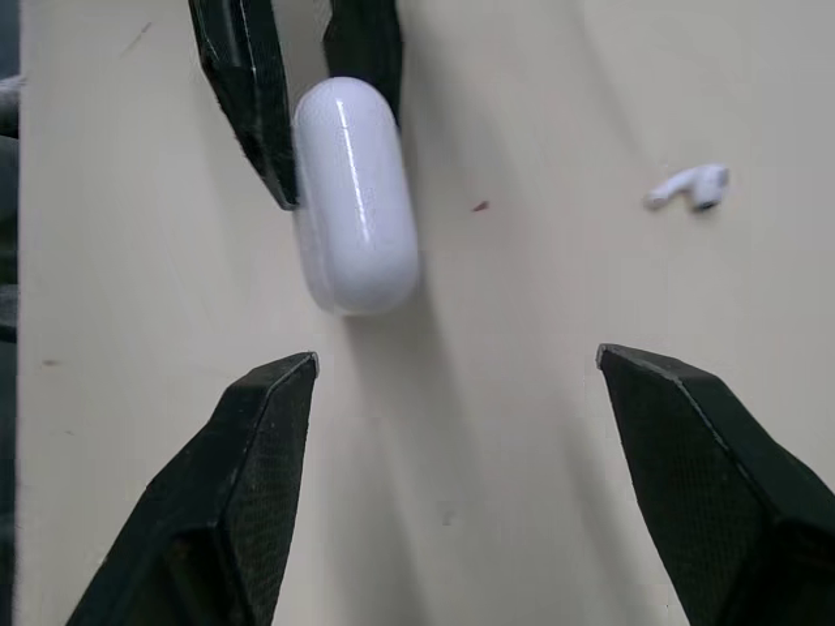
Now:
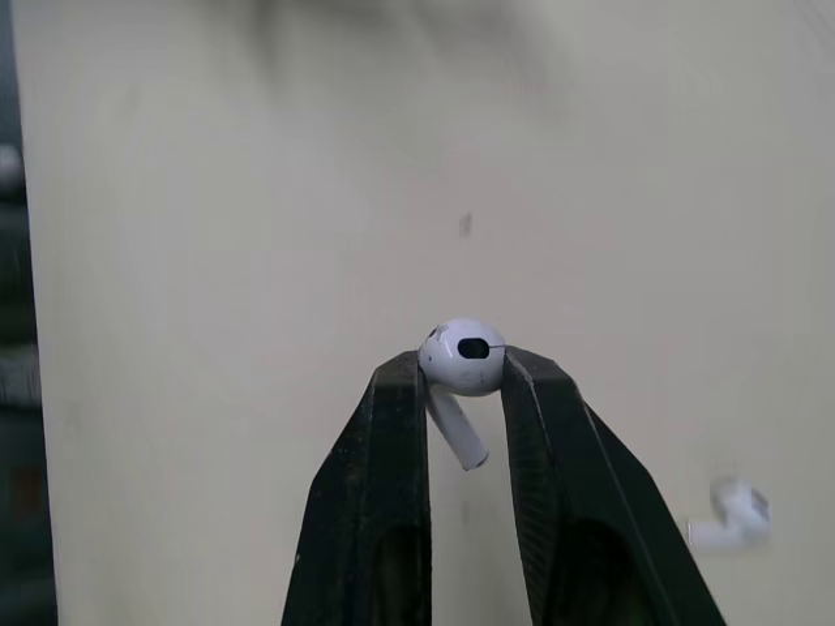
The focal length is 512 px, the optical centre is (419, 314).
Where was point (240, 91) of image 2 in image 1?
out of view
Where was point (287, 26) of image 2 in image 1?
out of view
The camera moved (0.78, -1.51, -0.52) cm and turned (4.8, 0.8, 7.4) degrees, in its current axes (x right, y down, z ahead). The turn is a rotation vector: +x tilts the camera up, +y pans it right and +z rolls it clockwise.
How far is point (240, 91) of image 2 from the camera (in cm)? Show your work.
Same point in image 1: out of view, so can't triangulate
Depth ≈ 23.9 cm
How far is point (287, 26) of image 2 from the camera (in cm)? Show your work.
Same point in image 1: out of view, so can't triangulate
Depth ≈ 25.6 cm
